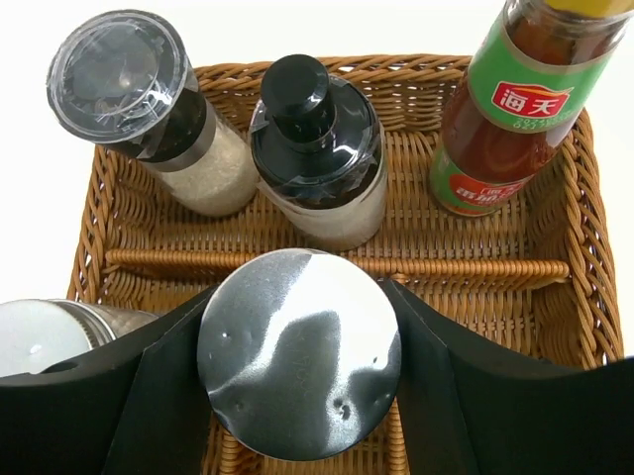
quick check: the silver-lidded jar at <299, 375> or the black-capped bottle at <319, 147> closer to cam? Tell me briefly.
Should be the silver-lidded jar.
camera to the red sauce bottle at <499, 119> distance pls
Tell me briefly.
Depth: 5.5 inches.
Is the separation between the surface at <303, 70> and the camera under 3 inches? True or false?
False.
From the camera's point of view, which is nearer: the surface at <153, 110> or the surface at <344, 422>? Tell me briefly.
Going with the surface at <344, 422>.
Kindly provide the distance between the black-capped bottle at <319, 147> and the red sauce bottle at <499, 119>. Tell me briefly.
About 2.7 inches, straight-line.
